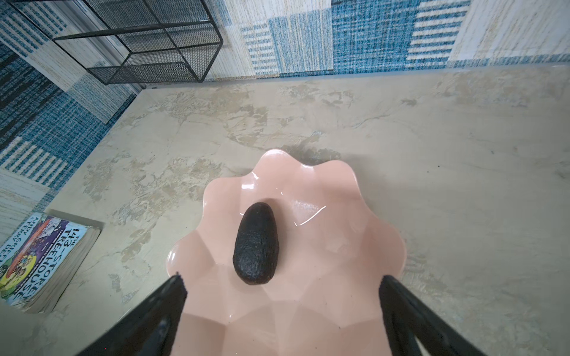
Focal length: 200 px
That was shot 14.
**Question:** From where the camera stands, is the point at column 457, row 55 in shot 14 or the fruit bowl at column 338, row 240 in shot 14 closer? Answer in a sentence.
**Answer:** The fruit bowl at column 338, row 240 in shot 14 is nearer.

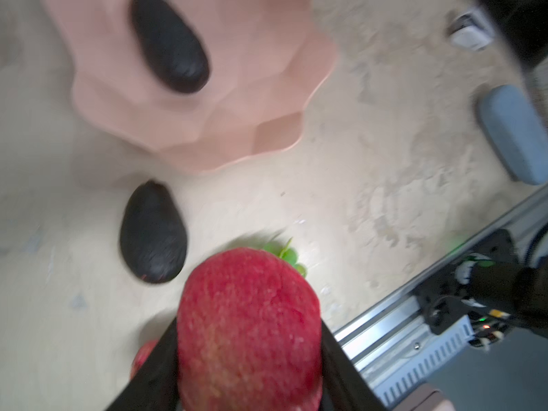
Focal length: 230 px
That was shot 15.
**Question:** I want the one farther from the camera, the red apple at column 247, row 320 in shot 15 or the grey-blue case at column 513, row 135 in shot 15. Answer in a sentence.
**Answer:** I think the grey-blue case.

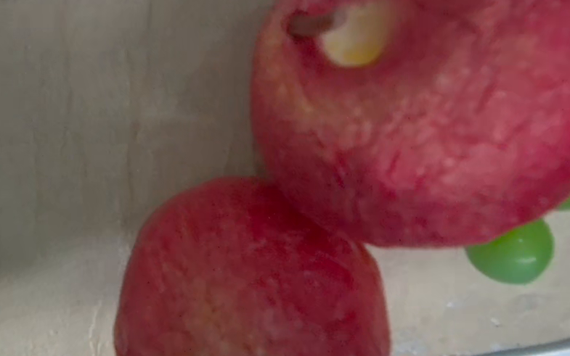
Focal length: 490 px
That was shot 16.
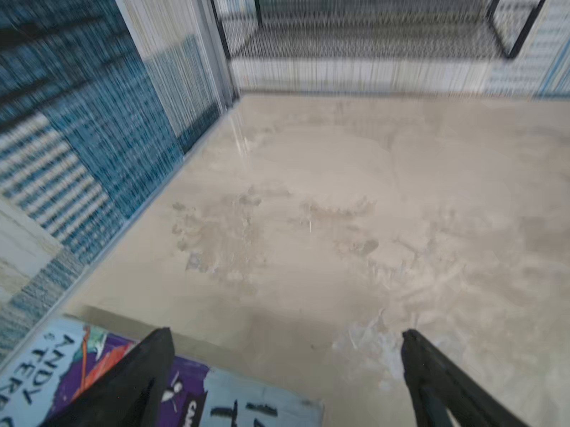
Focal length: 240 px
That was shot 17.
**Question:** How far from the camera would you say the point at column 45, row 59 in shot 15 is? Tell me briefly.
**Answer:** About 20.2 cm.

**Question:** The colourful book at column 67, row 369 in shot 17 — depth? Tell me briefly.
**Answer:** Estimated at 15.0 cm.

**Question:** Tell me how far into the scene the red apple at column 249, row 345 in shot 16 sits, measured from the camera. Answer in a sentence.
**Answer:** It's roughly 8.3 cm from the lens.

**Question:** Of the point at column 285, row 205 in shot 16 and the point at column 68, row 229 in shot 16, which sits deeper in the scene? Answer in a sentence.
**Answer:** That's the point at column 68, row 229 in shot 16.

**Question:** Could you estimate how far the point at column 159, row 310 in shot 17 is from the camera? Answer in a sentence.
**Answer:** I'd say 19.1 cm.

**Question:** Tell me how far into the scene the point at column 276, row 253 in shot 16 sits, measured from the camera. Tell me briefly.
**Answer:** Estimated at 9.2 cm.

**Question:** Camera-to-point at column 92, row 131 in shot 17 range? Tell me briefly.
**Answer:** Close to 27.2 cm.

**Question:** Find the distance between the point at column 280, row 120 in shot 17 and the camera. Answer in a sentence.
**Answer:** Its depth is about 36.2 cm.

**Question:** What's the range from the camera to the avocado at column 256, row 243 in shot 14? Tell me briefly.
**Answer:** 23.1 cm, roughly.

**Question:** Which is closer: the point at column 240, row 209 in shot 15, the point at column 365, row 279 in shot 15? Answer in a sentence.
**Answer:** I'd say the point at column 240, row 209 in shot 15.

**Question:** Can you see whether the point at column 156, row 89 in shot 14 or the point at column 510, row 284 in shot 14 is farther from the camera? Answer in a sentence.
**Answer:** The point at column 156, row 89 in shot 14 is the farther one.

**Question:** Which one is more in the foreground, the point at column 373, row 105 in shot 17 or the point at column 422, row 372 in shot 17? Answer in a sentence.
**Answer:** The point at column 422, row 372 in shot 17 is the nearer one.

